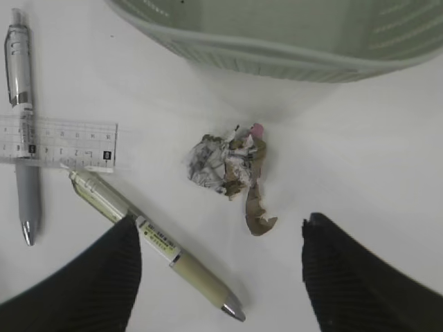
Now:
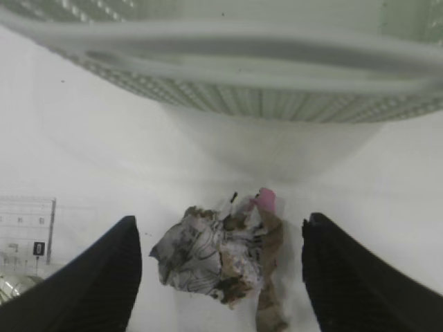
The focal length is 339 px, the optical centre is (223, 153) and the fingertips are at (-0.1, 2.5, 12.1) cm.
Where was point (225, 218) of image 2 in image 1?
[231, 141]
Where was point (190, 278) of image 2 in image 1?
[206, 178]
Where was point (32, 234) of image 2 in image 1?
[102, 145]
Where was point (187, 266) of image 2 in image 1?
[204, 171]
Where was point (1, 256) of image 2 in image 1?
[80, 159]
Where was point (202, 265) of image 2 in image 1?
[213, 171]
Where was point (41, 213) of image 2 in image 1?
[107, 132]
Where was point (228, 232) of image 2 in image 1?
[231, 151]
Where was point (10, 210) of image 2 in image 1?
[85, 129]
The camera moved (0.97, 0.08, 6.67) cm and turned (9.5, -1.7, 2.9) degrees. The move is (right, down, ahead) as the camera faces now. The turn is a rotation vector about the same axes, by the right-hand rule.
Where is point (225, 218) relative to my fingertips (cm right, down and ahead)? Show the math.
In image 1: (231, 141)
Lens distortion: small
Corrected for the turn = (231, 141) rotated by (-9.5, 1.7, -2.9) degrees = (242, 197)
Shift in y = 197 - 218 = -21 px
Pixels from centre = 197 - 153 = 44 px
Depth = (focal length * move down - pixels from centre * move ahead) / shift = (339 * 0.08 - 44 * 6.67) / (-21) = (27.12 - 293.48) / (-21) = -266.36 / (-21) = 12.7 cm
Right of the camera = (x - centre x) * depth / focal length = (225 - 223) * 12.7 / 339 = 0.1 cm
Down from the camera = (y - centre y) * depth / focal length = (218 - 153) * 12.7 / 339 = 2.4 cm
From the fingertips = (right, down, depth) - fingertips = (0.1, 2.4, 12.7) - (-0.1, 2.5, 12.1) = (0.2, -0.1, 0.6) cm
Would the fingertips close on that exact spot? maybe
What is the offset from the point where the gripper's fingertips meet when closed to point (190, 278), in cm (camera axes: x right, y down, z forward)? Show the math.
In image 1: (206, 178)
Lens distortion: small
Corrected for the turn = (206, 178) rotated by (-9.5, 1.7, -2.9) degrees = (219, 236)
Shift in y = 236 - 278 = -42 px
Pixels from centre = 236 - 153 = 83 px
Depth = (focal length * move down - pixels from centre * move ahead) / shift = (339 * 0.08 - 83 * 6.67) / (-42) = (27.12 - 553.61) / (-42) = -526.49 / (-42) = 12.5 cm
Right of the camera = (x - centre x) * depth / focal length = (190 - 223) * 12.5 / 339 = -1.2 cm
Down from the camera = (y - centre y) * depth / focal length = (278 - 153) * 12.5 / 339 = 4.6 cm
From the fingertips = (right, down, depth) - fingertips = (-1.2, 4.6, 12.5) - (-0.1, 2.5, 12.1) = (-1.1, 2.1, 0.4) cm
Would the fingertips close on that exact spot? no
